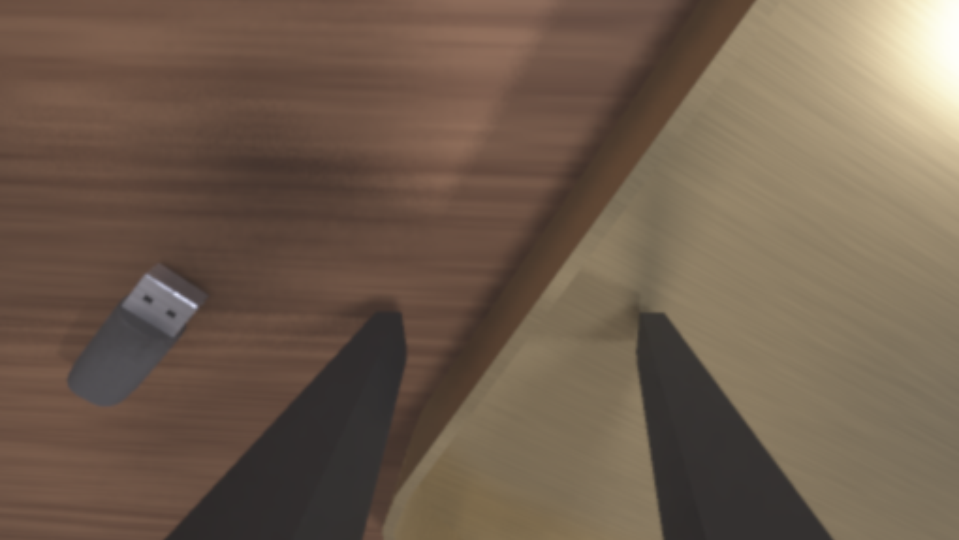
> Say the move that gets the fingers lined up with the tray at (856,254). Answer in inches. Number only. Positive means right and up.
(+2.6, +0.7)
> What vertical correction in the tool frame aligns the tool tip with the point at (2,217)? Answer in inches. Number only. Count up as positive.
+0.8
> What's the straight-line gap from fingertip to the USB stick at (134,337)? Answer in inches. Number only.
3.2
